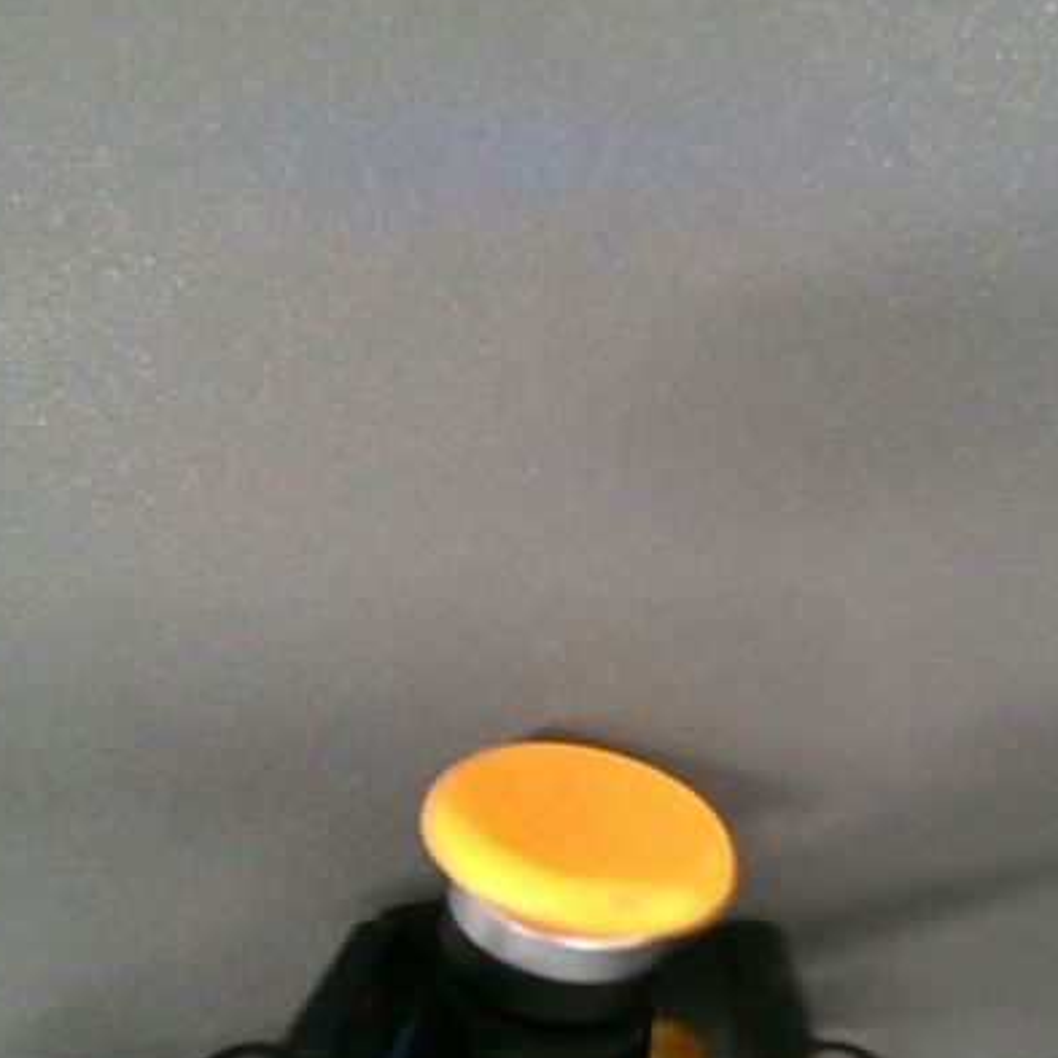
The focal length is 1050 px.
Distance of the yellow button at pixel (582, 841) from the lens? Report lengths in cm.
Estimated at 13 cm.

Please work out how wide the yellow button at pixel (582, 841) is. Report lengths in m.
Maybe 0.04 m.

